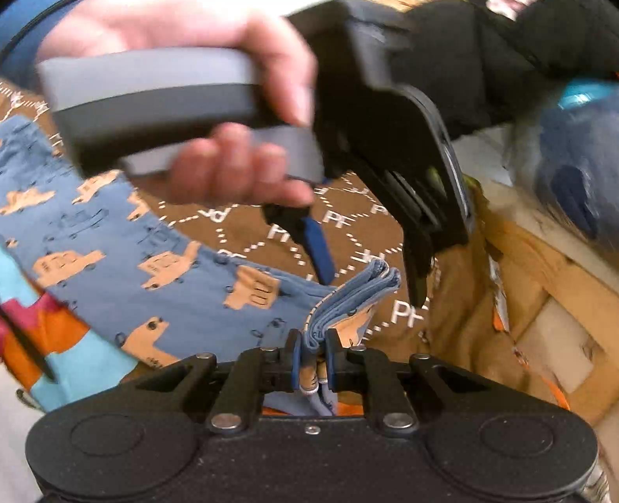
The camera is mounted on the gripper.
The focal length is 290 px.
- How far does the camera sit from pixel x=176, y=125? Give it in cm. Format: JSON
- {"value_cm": 7.0}
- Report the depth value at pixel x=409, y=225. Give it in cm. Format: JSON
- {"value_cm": 12.1}
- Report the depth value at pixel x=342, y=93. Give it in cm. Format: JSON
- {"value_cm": 10.6}
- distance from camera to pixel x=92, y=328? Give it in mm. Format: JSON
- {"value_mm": 154}
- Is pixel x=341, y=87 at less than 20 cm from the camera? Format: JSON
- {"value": true}
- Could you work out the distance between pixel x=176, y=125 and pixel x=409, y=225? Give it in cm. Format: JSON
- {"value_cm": 9.7}
